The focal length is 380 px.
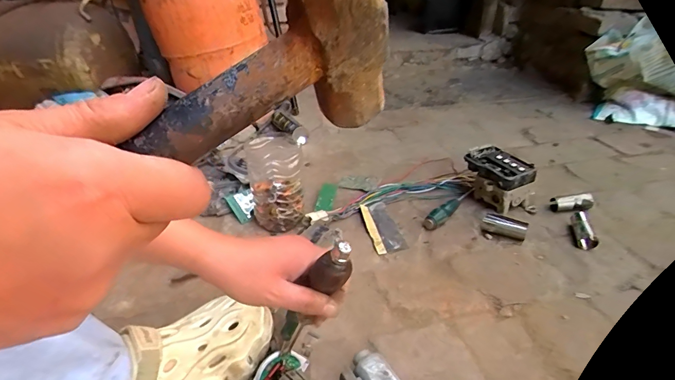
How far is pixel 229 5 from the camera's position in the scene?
3.345 ft

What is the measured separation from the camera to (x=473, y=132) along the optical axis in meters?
1.04

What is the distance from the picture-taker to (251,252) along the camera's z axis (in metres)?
0.33

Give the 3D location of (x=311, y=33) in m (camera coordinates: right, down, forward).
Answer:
(-0.011, -0.066, 0.160)

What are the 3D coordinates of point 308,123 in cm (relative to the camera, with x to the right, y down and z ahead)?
(-10.4, -24.3, 139.6)

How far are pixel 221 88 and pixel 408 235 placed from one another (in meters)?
0.58

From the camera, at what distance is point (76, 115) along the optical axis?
0.463ft

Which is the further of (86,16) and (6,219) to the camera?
(86,16)

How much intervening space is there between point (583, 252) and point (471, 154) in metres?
0.26

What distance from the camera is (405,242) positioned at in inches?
26.88

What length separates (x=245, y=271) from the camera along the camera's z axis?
31.8 centimetres

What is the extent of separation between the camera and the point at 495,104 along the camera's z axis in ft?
4.03

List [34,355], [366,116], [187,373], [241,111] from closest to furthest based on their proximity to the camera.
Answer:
[241,111], [366,116], [34,355], [187,373]

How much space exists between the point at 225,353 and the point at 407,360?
228mm

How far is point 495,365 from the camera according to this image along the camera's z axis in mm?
478

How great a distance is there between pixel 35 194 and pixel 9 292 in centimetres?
3.2

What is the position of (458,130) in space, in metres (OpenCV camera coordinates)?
(0.335, -0.165, 1.062)

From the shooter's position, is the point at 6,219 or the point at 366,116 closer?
the point at 6,219

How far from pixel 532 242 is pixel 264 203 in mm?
477

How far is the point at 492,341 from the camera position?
1.672ft

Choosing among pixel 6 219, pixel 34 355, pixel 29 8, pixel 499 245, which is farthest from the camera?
pixel 29 8

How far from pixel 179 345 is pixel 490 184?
1.912 ft

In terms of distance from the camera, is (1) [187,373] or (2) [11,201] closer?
(2) [11,201]
